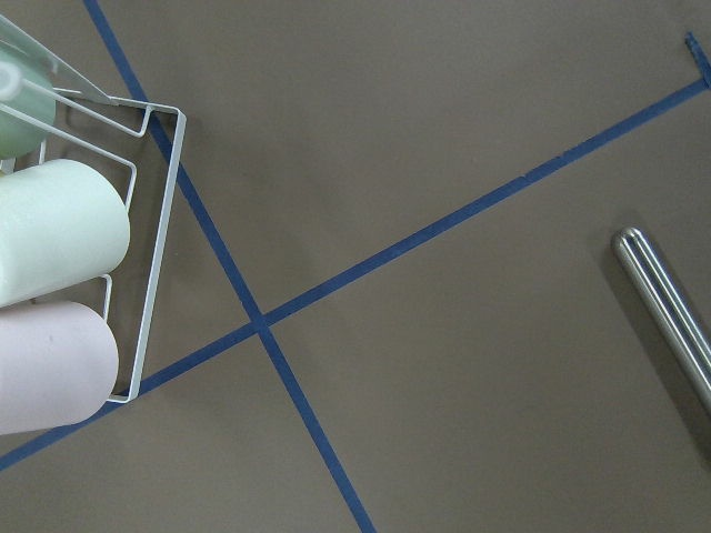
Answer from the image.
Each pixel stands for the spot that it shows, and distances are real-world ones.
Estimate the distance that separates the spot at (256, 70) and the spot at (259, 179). Just about 8.6 cm.
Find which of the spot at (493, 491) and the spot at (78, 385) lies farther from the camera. The spot at (493, 491) is the more distant one.
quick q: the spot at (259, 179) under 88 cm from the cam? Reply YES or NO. YES.
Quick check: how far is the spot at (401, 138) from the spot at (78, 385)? My estimate is 27.7 cm.
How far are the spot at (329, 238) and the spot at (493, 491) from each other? It's about 22.8 cm.
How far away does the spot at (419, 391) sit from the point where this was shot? The camera is 39.3 cm from the spot at (419, 391).
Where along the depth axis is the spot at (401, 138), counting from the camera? About 40.1 cm from the camera.
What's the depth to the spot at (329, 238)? That's 39.9 cm.
